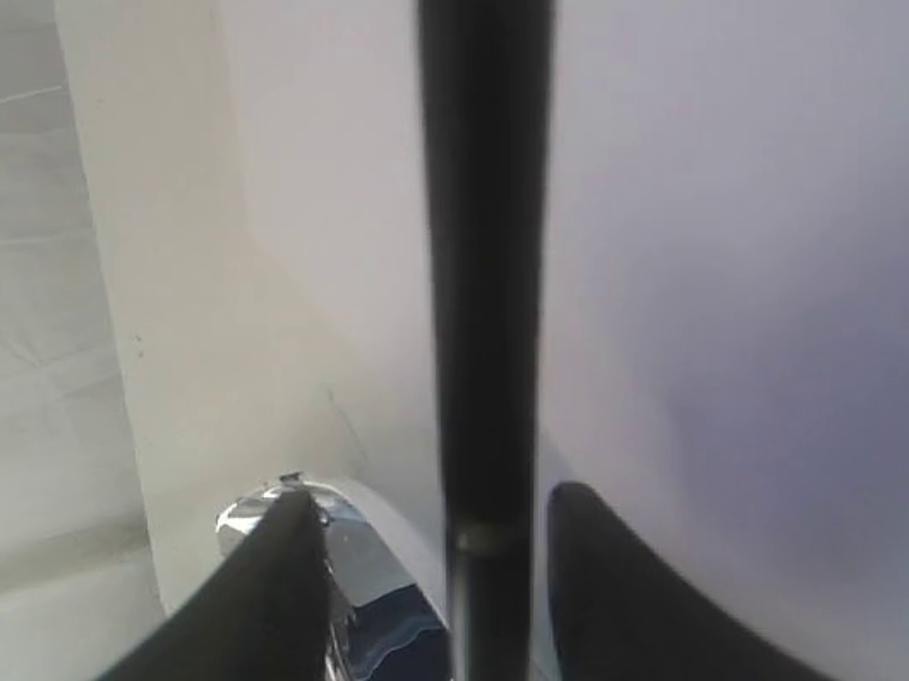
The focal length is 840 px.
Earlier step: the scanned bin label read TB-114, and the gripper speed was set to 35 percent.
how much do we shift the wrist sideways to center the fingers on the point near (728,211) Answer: 3.7 cm to the right
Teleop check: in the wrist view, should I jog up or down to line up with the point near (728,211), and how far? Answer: 5.0 cm up
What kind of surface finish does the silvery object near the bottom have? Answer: Shiny and mirror-like
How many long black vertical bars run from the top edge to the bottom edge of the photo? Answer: One
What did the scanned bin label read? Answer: The scanned bin label read TB-114.
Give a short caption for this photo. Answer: Blurry dark bar before a pale surface
